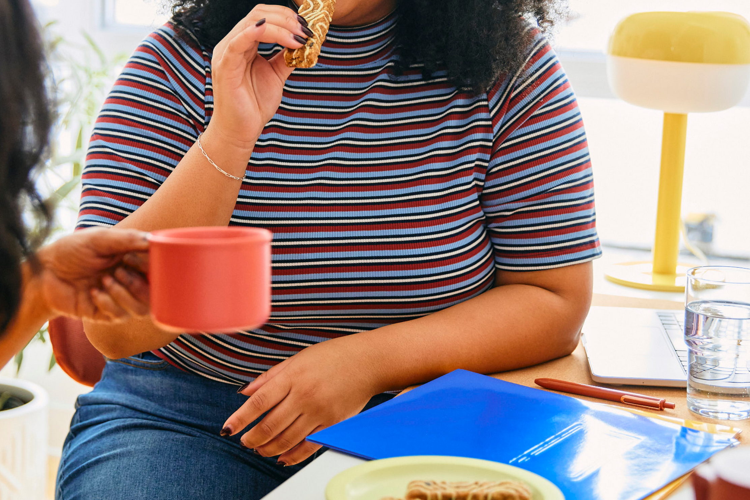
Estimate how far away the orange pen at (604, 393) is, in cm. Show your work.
Edge pixels: (534, 380), (675, 406)
Real span across the view ~ 16.6 cm
Span in pixels = sqrt((675 - 534)**2 + (406 - 380)**2) = 143 px
Focal length ~ 990 px
Distance = focal length * real span / span in pixels = 990 * 16.6 / 143 = 114.9 cm
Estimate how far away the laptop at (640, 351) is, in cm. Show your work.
Edge pixels: (584, 348), (687, 348)
Real span across the view ~ 13.9 cm
Span in pixels = 687 - 584 = 103 px
Distance = focal length * real span / span in pixels = 990 * 13.9 / 103 = 133.6 cm
